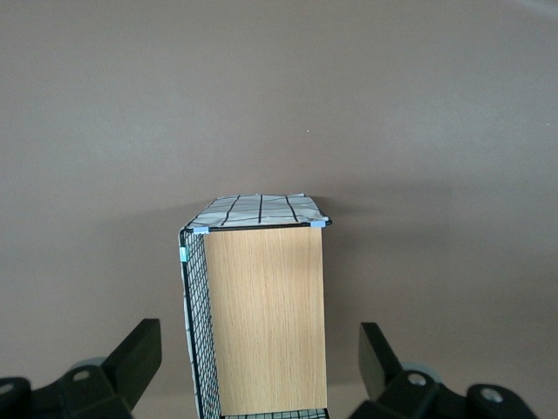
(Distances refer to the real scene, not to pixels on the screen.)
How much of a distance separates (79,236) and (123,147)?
0.165 metres

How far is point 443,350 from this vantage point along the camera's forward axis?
0.602 m

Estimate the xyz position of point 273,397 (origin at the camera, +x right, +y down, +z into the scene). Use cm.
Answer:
(-1.0, 22.7, 41.6)

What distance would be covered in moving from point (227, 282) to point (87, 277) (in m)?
0.312

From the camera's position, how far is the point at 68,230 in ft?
1.808

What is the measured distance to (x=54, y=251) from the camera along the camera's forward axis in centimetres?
55.6

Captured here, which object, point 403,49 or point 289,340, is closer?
point 289,340

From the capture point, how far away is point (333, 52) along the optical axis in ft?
1.706

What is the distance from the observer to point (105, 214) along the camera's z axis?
1.799ft

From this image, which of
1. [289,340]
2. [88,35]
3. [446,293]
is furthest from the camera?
[446,293]

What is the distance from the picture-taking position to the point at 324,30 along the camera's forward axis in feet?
1.690

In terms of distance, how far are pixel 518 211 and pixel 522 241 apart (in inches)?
2.10

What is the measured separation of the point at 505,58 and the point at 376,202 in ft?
0.980

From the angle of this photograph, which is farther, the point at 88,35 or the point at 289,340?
the point at 88,35

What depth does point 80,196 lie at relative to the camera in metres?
0.543

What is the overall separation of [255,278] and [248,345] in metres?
0.082

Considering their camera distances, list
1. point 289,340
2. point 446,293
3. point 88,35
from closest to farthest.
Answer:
point 289,340
point 88,35
point 446,293

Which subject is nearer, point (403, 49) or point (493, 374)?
point (403, 49)

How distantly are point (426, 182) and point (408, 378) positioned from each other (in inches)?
20.05

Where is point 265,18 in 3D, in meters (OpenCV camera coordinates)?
(-0.024, -0.296, 0.510)

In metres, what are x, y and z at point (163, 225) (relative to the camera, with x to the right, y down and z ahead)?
(-0.193, 0.019, 0.554)

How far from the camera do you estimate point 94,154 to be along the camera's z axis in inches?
21.03

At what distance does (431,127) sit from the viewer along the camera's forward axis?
540 mm
